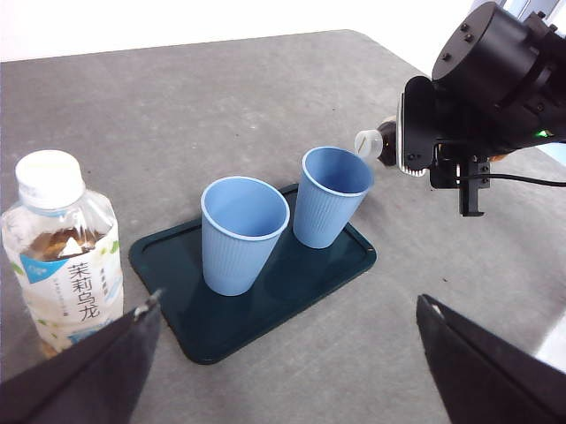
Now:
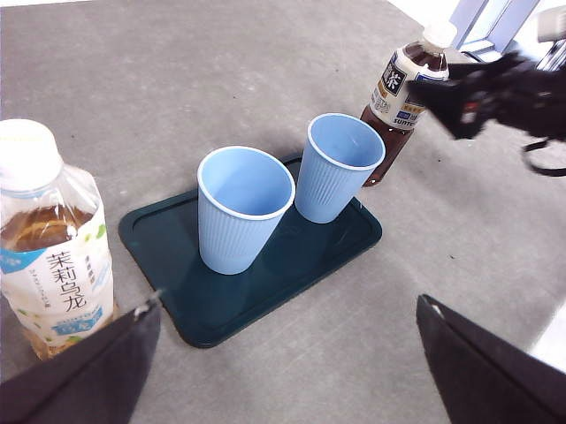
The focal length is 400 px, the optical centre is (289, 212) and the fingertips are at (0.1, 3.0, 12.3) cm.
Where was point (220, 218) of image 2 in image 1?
[221, 240]
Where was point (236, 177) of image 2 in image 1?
[236, 203]
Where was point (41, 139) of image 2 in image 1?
[68, 165]
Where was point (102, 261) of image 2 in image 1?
[114, 275]
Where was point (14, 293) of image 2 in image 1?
[37, 303]
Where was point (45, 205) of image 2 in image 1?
[68, 225]
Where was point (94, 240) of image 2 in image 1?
[109, 254]
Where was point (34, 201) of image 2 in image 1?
[59, 220]
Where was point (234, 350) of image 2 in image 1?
[235, 366]
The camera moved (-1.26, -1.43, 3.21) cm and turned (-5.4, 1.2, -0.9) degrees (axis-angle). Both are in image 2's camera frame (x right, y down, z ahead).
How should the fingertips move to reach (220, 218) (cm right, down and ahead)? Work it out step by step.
Same point in image 1: (221, 240)
Lens distortion: small
With the camera's turn undone = (221, 240) rotated by (5.4, -1.2, 0.9) degrees = (212, 201)
Shift in y = 201 - 218 = -17 px
Pixels from centre = 201 - 212 = -11 px
Depth = (focal length * move down - pixels from centre * move ahead) / shift = (400 * (-1.43) - (-11) * 3.21) / (-17) = (-572 - (-35.31)) / (-17) = -536.69 / (-17) = 31.6 cm
Right of the camera = (x - centre x) * depth / focal length = (220 - 289) * 31.6 / 400 = -5.5 cm
Down from the camera = (y - centre y) * depth / focal length = (218 - 212) * 31.6 / 400 = 0.5 cm
From the fingertips = (right, down, depth) - fingertips = (-5.5, 0.5, 31.6) - (0.1, 3.0, 12.3) = (-5.6, -2.5, 19.3) cm
Between the fingers? no
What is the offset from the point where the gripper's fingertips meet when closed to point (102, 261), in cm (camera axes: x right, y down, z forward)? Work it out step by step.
Same point in image 1: (114, 275)
Lens distortion: small
With the camera's turn undone = (114, 275) rotated by (5.4, -1.2, 0.9) degrees = (105, 234)
Shift in y = 234 - 261 = -27 px
Pixels from centre = 234 - 212 = 22 px
Depth = (focal length * move down - pixels from centre * move ahead) / shift = (400 * (-1.43) - 22 * 3.21) / (-27) = (-572 - 70.62) / (-27) = -642.62 / (-27) = 23.8 cm
Right of the camera = (x - centre x) * depth / focal length = (102 - 289) * 23.8 / 400 = -11.1 cm
Down from the camera = (y - centre y) * depth / focal length = (261 - 212) * 23.8 / 400 = 2.9 cm
From the fingertips = (right, down, depth) - fingertips = (-11.1, 2.9, 23.8) - (0.1, 3.0, 12.3) = (-11.2, -0.1, 11.5) cm
Between the fingers? no
